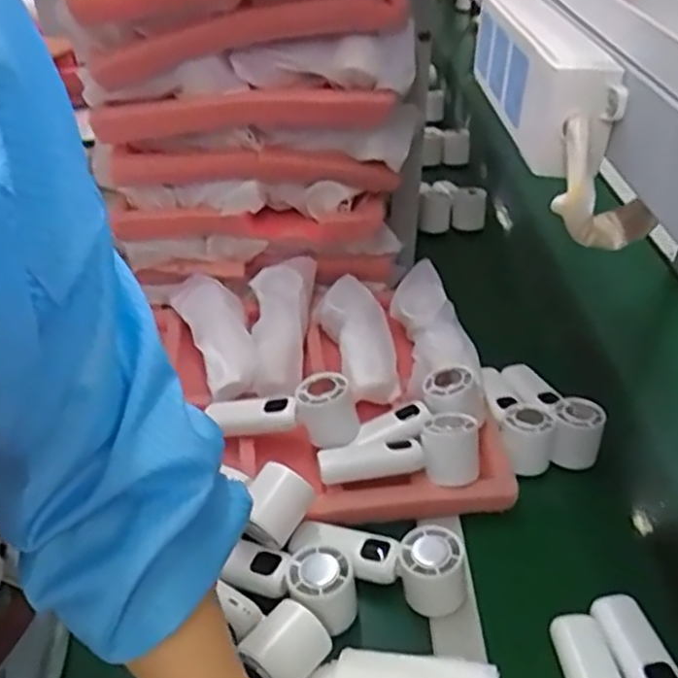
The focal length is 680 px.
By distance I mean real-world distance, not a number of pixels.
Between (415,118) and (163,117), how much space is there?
0.909ft

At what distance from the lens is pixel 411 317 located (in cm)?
79.9

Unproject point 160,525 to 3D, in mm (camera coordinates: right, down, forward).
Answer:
(-92, 97, 348)

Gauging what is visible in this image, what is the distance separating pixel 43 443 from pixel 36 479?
23 mm

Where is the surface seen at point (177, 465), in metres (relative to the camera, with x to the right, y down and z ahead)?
(-0.083, 0.066, 0.351)

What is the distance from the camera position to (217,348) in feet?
2.39

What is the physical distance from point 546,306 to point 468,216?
0.717 feet

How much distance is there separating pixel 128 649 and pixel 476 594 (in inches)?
12.88

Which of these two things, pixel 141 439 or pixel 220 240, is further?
pixel 220 240

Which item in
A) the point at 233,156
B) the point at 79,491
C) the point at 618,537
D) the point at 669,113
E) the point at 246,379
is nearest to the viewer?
the point at 669,113

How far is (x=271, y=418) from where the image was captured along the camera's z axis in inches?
26.36

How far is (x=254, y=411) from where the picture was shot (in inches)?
26.50

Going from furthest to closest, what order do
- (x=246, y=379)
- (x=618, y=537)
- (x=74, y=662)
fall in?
(x=246, y=379) → (x=618, y=537) → (x=74, y=662)

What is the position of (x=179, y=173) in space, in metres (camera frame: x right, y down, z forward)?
(-0.182, -0.188, 0.805)

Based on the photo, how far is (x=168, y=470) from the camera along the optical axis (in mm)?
350

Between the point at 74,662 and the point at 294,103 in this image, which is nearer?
the point at 74,662

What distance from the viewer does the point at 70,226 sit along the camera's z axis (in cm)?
26.9

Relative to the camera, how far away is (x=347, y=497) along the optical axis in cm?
62.7

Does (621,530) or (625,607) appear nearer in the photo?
(625,607)

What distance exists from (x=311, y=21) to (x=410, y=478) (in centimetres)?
45.8

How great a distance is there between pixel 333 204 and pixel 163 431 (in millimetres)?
510

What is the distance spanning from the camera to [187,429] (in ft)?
1.19

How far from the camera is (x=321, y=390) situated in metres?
0.66
